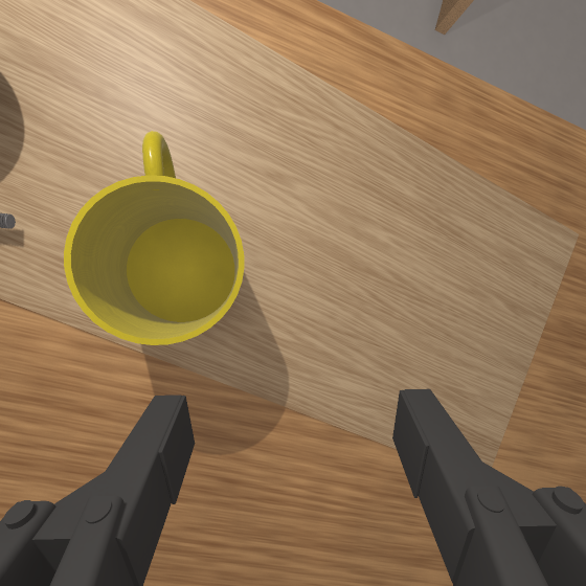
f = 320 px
What's the additional depth of the point at (x=572, y=203) compared with the point at (x=212, y=585)?
(a) 66 millimeters
(b) 34 millimeters
(c) 10 millimeters
(d) 18 millimeters
-> a
how far away is the point at (x=331, y=16) from the camera in this shot
(a) 488 millimeters
(b) 882 millimeters
(c) 1595 millimeters
(d) 270 millimeters
-> d
what's the gap in depth from the mug at (x=154, y=255) to the point at (x=533, y=459)
(a) 76 millimeters
(b) 121 millimeters
-> a
What's the camera's distance to the point at (x=500, y=386)?
(a) 451 millimeters
(b) 669 millimeters
(c) 304 millimeters
-> c
Looking at this photo, what's the depth of the point at (x=493, y=301)?
(a) 434 millimeters
(b) 301 millimeters
(c) 145 millimeters
(d) 209 millimeters
-> b
